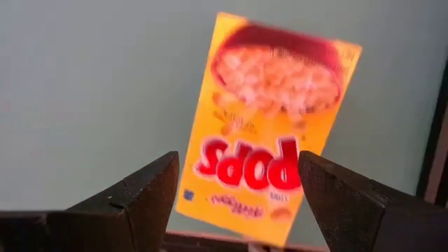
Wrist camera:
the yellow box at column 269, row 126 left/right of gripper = right
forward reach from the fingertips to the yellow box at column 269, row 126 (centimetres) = 2
